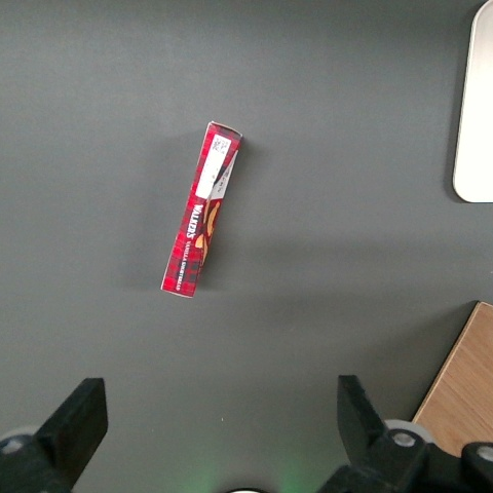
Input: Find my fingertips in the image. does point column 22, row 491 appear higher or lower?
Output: lower
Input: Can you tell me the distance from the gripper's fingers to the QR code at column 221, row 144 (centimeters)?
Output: 33.5 cm
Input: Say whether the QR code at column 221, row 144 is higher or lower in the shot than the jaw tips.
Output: higher
